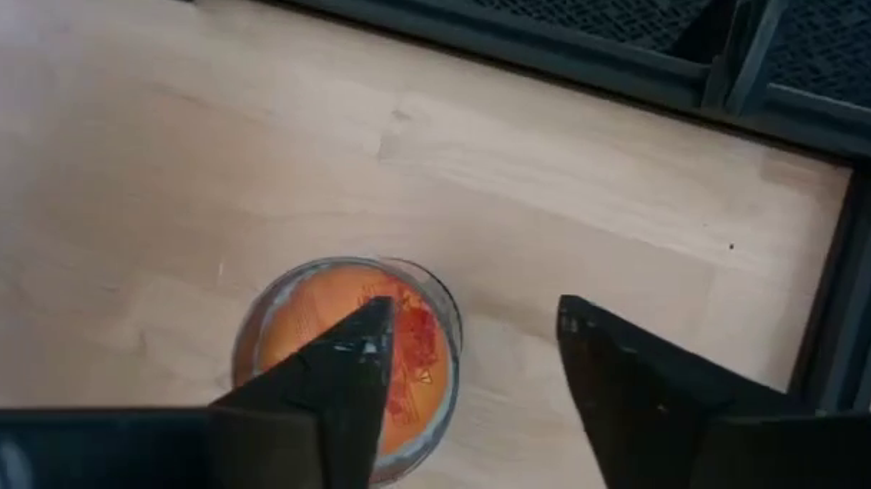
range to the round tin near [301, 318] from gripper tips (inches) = 3
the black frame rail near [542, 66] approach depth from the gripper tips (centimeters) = 15
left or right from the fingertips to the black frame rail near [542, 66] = right
